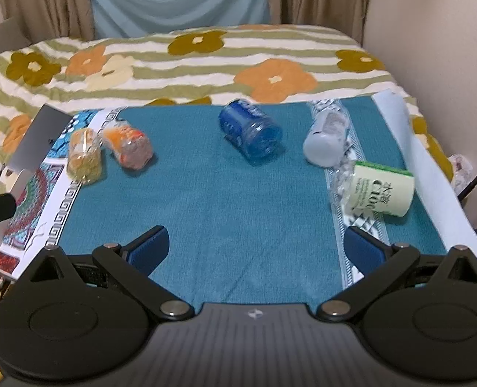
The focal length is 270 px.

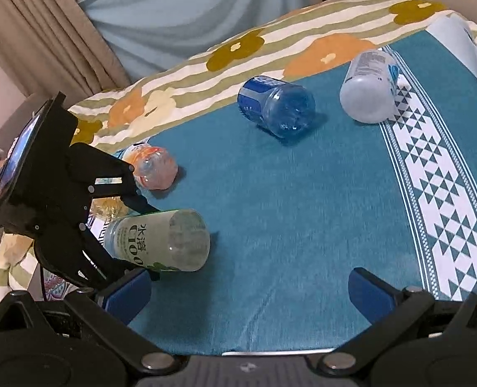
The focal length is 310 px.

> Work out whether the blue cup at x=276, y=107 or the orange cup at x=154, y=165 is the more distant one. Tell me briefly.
The orange cup is further away.
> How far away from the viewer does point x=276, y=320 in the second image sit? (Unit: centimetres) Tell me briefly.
The camera is 23.4 cm from point x=276, y=320 in the second image.
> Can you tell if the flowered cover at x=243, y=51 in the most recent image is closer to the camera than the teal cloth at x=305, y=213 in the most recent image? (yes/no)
no
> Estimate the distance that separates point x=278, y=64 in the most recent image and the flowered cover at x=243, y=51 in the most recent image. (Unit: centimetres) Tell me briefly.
~23.8 cm
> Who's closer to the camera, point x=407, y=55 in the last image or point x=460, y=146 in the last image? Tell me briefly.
Point x=460, y=146 in the last image is in front.
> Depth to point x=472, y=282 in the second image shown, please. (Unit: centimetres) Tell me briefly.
16.8 cm from the camera.
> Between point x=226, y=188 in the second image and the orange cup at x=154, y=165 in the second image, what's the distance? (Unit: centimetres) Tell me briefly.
My estimate is 11.0 cm.
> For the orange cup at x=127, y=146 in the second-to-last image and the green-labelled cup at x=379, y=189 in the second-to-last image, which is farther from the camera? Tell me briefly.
That's the orange cup.
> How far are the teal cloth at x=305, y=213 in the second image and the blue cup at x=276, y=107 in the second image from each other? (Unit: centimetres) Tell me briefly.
12.6 cm or so.
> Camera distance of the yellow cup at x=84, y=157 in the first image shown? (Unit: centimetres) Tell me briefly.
It's roughly 38.1 cm from the lens.
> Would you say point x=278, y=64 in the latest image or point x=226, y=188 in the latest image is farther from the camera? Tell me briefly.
That would be point x=278, y=64 in the latest image.
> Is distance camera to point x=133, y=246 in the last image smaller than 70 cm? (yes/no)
yes
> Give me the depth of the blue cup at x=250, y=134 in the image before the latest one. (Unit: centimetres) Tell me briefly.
Maybe 37.9 cm.
